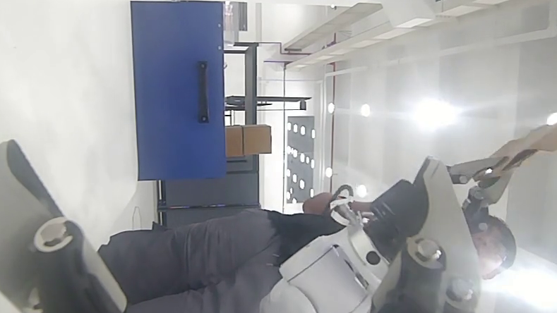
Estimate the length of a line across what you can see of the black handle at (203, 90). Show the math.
Physical span: about 13.7 cm
Endpoints: (203, 60), (204, 122)
Span in the image = sqrt((204 - 203)^2 + (122 - 60)^2) = 62 px
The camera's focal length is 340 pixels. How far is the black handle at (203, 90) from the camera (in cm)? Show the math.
Distance from the camera = focal length * physical span / span in the image = 340 * 13.7 / 62 = 75.1 cm
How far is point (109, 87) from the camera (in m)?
0.498
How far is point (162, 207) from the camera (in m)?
4.520
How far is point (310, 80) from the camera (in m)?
7.885
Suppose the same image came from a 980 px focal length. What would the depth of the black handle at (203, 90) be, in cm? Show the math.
Distance from the camera = focal length * physical span / span in the image = 980 * 13.7 / 62 = 216.5 cm
